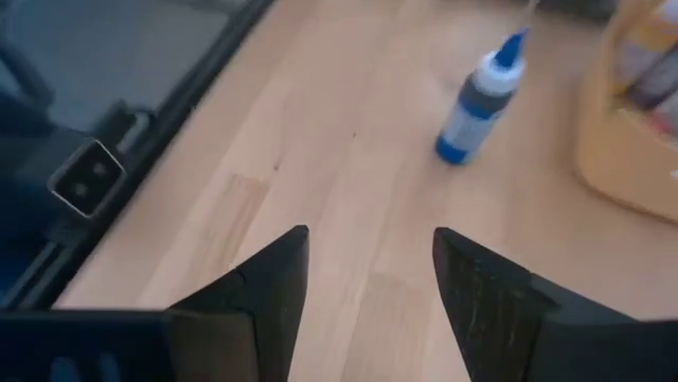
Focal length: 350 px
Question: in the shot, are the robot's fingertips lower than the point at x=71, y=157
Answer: Yes.

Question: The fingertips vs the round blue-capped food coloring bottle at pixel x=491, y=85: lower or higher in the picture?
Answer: Lower.

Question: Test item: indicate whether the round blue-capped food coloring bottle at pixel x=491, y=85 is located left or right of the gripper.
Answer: Right.

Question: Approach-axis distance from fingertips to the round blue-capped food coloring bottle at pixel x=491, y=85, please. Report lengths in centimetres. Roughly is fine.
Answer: Roughly 15 cm.

